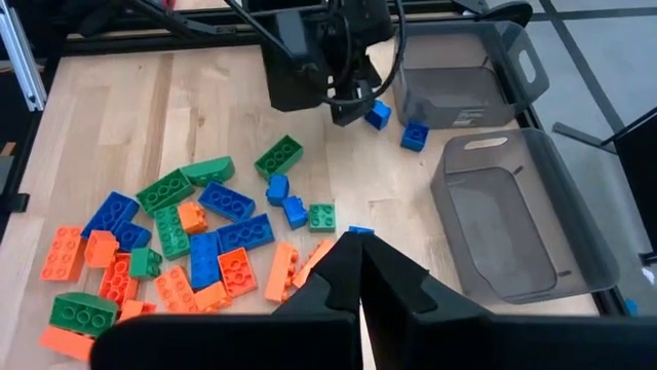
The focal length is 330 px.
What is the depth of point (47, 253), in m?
0.40
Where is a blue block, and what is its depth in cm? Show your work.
Location: (220, 199)
Edges: (221, 214), (233, 190)
Apparent size = sqrt((233 - 221)**2 + (214 - 190)**2) = 27 px
True size ~ 3.3 cm
Depth = focal length * true size / apparent size = 330 * 3.3 / 27 = 40.3 cm
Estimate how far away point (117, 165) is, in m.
0.46
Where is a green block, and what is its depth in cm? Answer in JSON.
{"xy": [85, 312], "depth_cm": 34.4}
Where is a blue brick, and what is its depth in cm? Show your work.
Location: (247, 234)
Edges: (219, 243), (271, 227)
Apparent size = sqrt((271 - 219)**2 + (243 - 227)**2) = 54 px
True size ~ 6.5 cm
Depth = focal length * true size / apparent size = 330 * 6.5 / 54 = 39.7 cm
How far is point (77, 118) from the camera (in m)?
0.49
